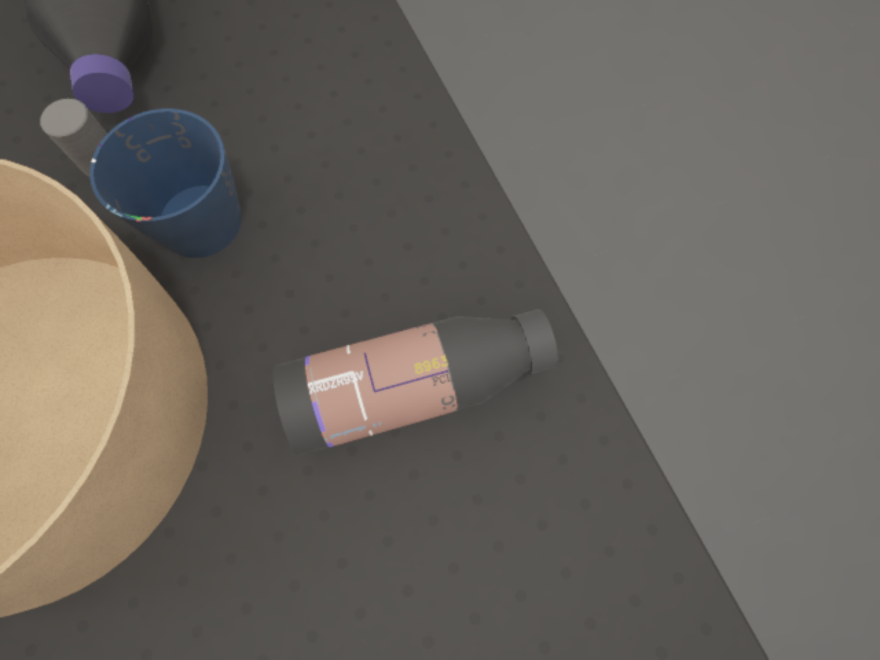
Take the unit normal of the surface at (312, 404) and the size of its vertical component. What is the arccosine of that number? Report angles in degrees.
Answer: 18 degrees
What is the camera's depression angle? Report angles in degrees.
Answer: 70 degrees
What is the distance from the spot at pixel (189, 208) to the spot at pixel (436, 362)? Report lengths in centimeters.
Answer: 14 cm
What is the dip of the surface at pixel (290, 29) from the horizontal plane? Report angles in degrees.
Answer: 0 degrees
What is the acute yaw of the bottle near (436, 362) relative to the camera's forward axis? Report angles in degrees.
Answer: 74 degrees
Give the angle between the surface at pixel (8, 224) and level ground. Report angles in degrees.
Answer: 87 degrees
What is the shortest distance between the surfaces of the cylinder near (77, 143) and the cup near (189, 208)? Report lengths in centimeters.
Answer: 3 cm
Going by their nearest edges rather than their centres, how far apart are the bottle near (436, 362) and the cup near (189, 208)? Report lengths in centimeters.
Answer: 8 cm
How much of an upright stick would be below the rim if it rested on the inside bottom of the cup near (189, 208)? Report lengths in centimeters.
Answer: 5 cm
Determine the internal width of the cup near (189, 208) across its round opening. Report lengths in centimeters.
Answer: 6 cm
